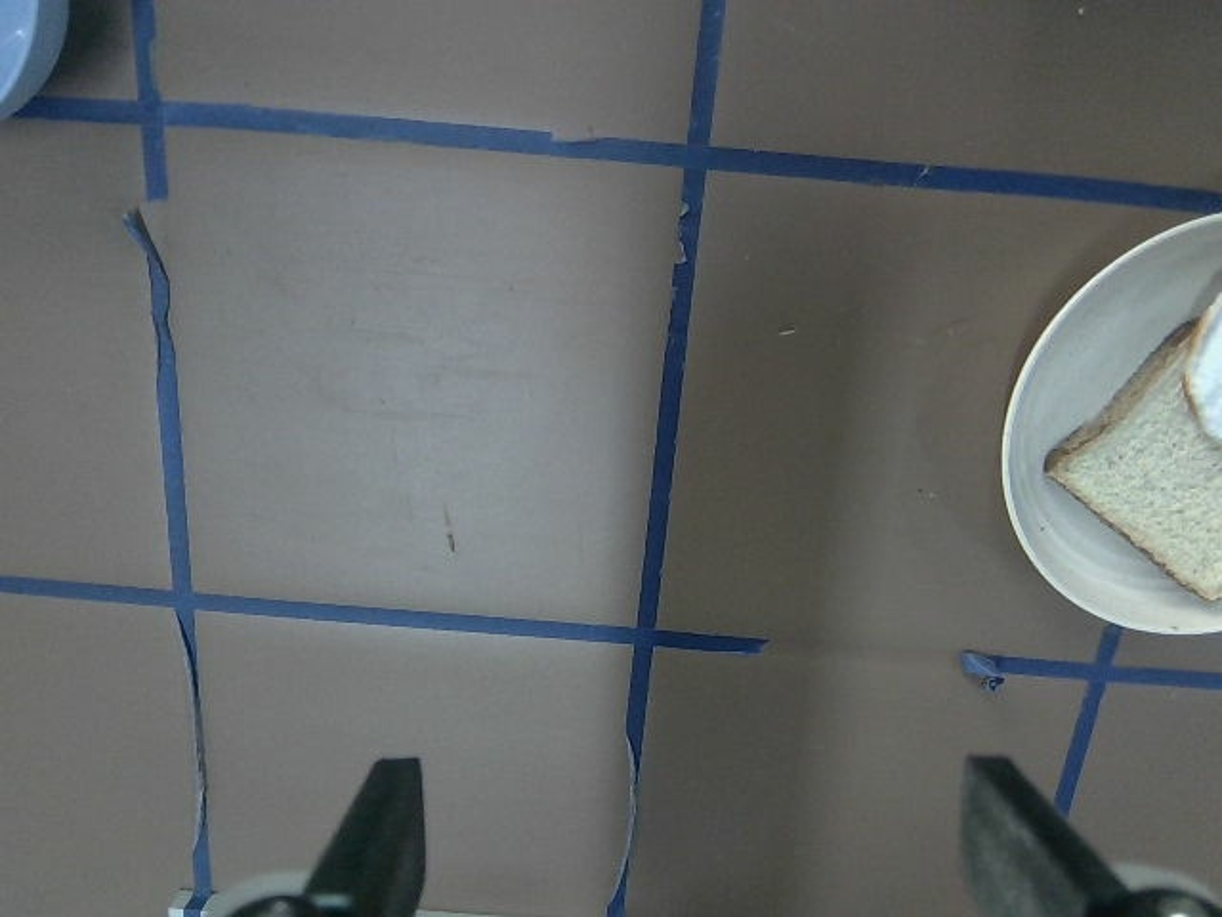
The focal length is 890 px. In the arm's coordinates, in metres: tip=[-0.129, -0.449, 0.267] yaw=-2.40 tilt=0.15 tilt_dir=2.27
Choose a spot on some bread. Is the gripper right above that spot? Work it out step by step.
Bread: pixel (1142, 463)
Going straight down, the gripper lands at: (648, 430)
Error right in the picture ~ 0.229 m
Error up in the picture ~ -0.015 m
Picture right, in the arm's axes = (cos(yaw), sin(yaw)) = (cos(-2.40), sin(-2.40)) = (-0.737, -0.675)
Picture up, in the arm's axes = (-sin(yaw), cos(yaw)) = (0.675, -0.737)
Move = error right * picture right + error up * picture up = 0.229 * (-0.737, -0.675) + (-0.015) * (0.675, -0.737) = (-0.179, -0.144) m
New position = tip + move = (-0.129, -0.449) + (-0.179, -0.144) = (-0.308, -0.593) m
Length of the move = sqrt((-0.179)**2 + (-0.144)**2) = 0.230 m
Lined up (within 0.02 m)? 0.230 >= 0.02, so no
